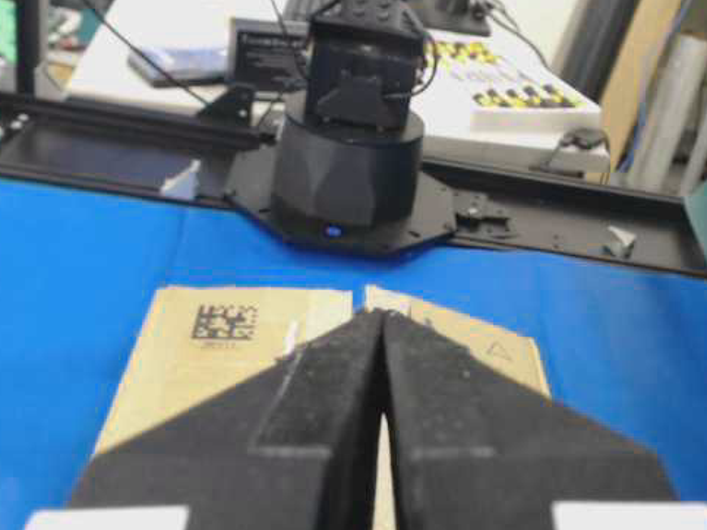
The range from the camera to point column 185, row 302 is 19.5 inches.
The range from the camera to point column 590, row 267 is 33.0 inches.
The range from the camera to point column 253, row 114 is 43.6 inches.
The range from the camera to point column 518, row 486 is 2.8 inches.
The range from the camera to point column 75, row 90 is 42.6 inches.
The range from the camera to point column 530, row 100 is 50.9 inches.
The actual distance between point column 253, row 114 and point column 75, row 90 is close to 7.8 inches.
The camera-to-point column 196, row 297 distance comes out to 19.6 inches.
